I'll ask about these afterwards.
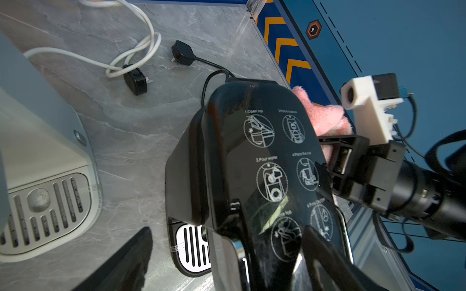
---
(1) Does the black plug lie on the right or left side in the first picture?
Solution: left
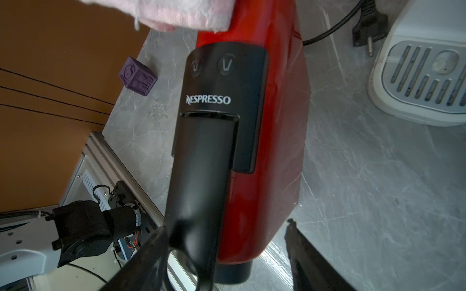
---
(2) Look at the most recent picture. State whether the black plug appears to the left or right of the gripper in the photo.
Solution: right
